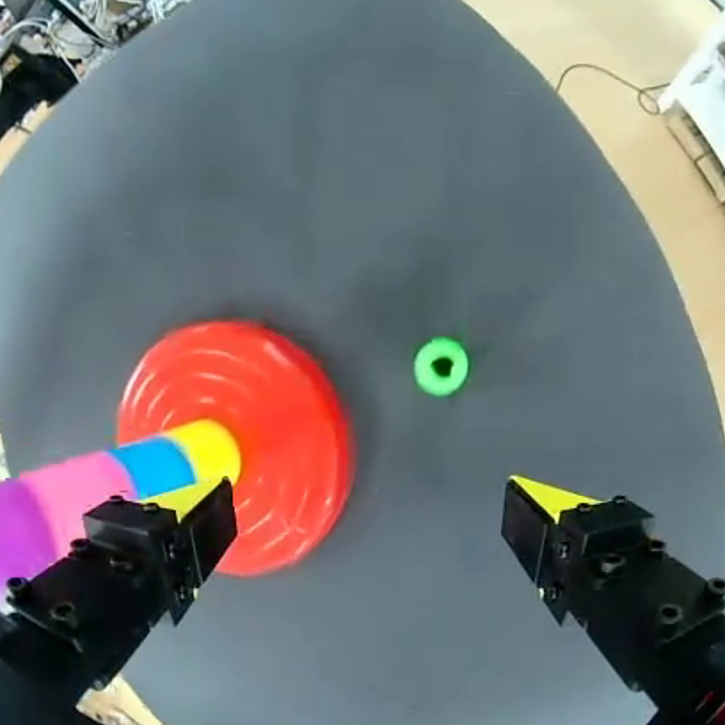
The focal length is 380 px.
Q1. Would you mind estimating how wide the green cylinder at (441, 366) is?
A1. around 1.0 inches

